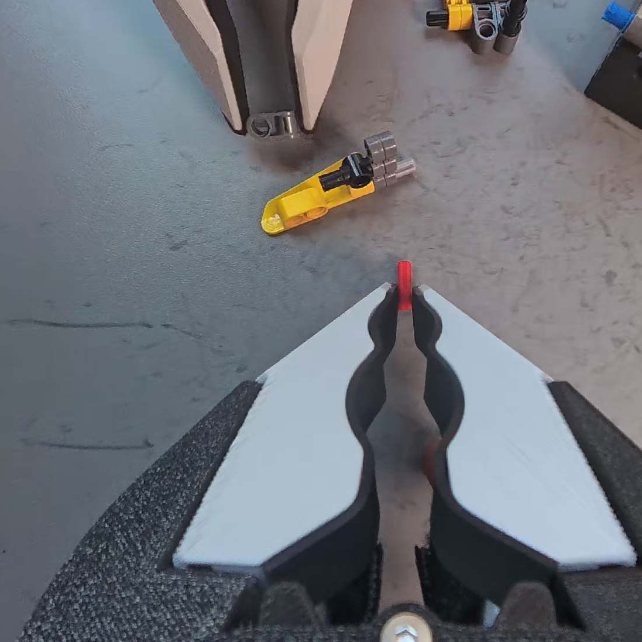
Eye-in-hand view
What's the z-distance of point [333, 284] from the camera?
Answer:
Point [333, 284] sits about 15.7 cm away.
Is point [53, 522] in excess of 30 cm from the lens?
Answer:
Nope
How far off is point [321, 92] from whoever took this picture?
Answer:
Estimated at 14.7 cm.
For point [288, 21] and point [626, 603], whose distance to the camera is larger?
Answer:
Point [288, 21], it's more distant.
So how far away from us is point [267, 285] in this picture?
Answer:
About 16.0 cm from the camera.
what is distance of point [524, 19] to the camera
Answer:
Somewhere near 16.2 cm.
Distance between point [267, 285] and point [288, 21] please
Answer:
roughly 7.5 cm
